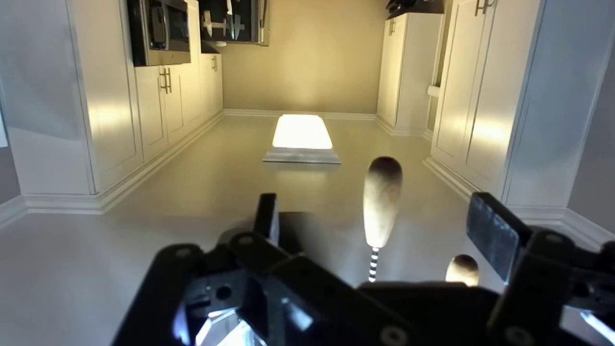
When the spot at [26, 305] and the spot at [260, 33] are compared by distance to the camera, the closer is the spot at [26, 305].
For the spot at [452, 98] versus the spot at [319, 92], the deeper object is the spot at [319, 92].
The Euclidean distance from the spot at [260, 33] to the spot at [350, 21] measures 3.5 feet.
The distance from the camera to the spot at [455, 87] is 6.9 feet.
The camera's distance to the spot at [350, 21] comes out to 12.3 feet.
The spot at [26, 305] and the spot at [319, 92] sit about 11.0 feet from each other.
